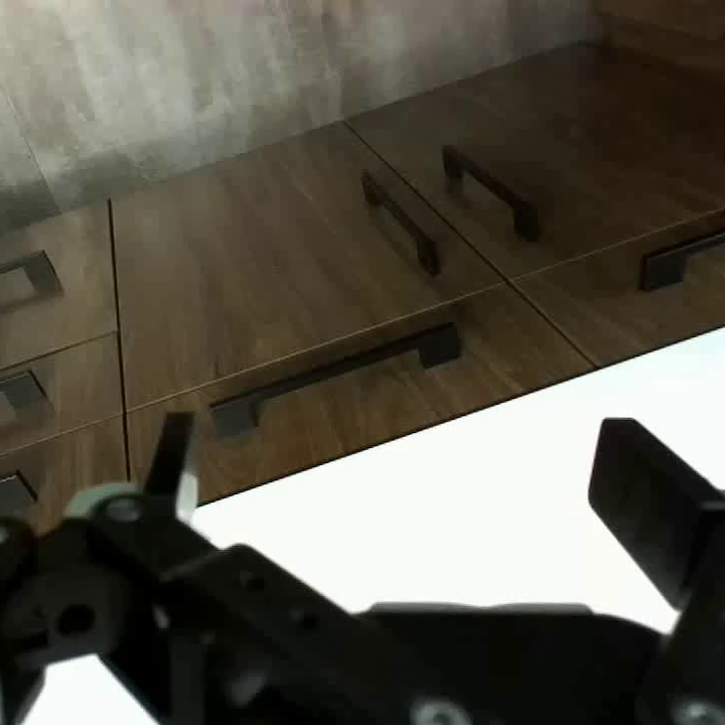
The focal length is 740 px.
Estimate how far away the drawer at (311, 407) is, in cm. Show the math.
Actual span ≈ 38.2 cm
Edge pixels: (132, 468), (550, 327)
Span in pixels = √((550 - 132)² + (468 - 327)²) = 441 px
Distance from the camera = focal length · actual span / span in pixels = 740 · 38.2 / 441 = 64.1 cm
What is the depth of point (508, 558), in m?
0.485
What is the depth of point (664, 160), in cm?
80.7
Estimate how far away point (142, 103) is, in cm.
121.5
